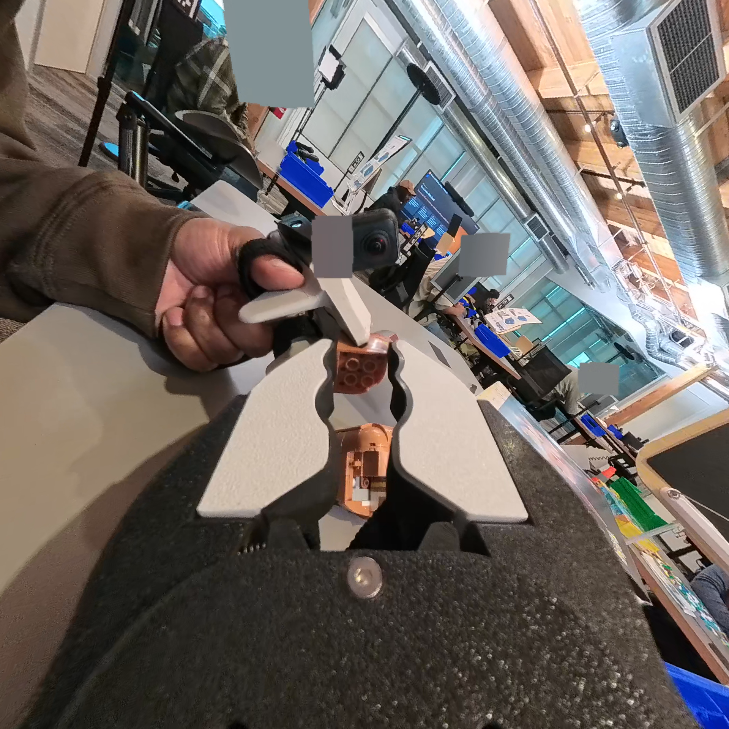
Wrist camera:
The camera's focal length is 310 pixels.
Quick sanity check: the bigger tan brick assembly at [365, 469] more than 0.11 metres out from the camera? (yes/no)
Yes.

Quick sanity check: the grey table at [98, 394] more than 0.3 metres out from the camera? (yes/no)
No.

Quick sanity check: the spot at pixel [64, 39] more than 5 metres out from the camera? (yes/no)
No.

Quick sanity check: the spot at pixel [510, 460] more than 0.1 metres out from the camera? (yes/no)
No.

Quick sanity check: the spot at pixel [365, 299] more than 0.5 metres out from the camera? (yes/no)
Yes.

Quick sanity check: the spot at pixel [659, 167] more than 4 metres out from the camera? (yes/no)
No.

